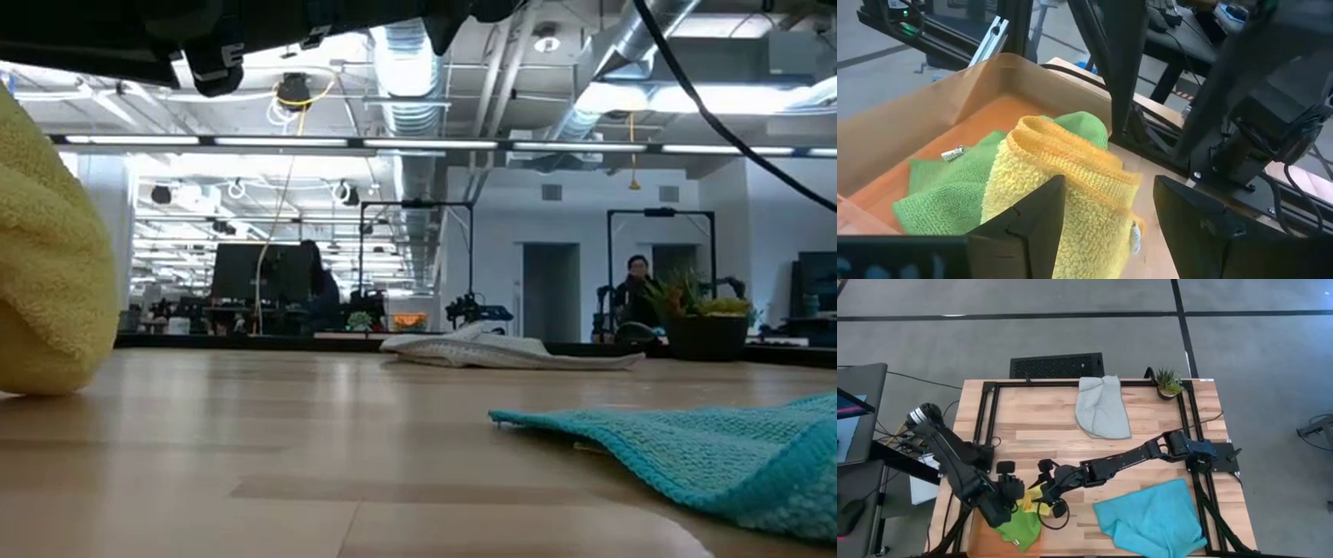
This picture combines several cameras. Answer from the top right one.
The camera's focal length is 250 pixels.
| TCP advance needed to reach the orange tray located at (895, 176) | 12 cm |
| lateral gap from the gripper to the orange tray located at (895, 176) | left by 20 cm |
